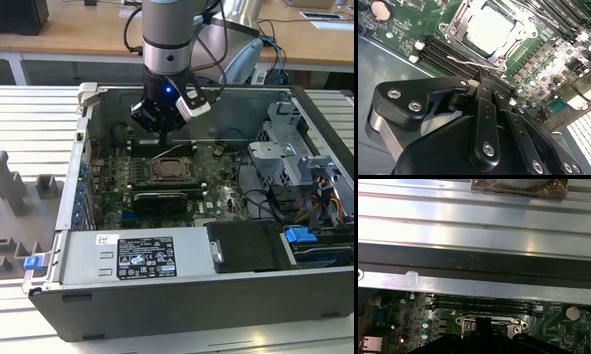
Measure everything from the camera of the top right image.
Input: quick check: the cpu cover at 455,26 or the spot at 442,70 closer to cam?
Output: cpu cover at 455,26
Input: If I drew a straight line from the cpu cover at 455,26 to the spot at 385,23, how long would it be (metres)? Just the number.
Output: 0.087
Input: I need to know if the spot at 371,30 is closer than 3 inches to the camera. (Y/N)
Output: N
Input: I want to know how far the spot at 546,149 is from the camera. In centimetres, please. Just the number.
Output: 9.2
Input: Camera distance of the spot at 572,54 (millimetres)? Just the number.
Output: 183
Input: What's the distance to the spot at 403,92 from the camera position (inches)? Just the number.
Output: 2.9
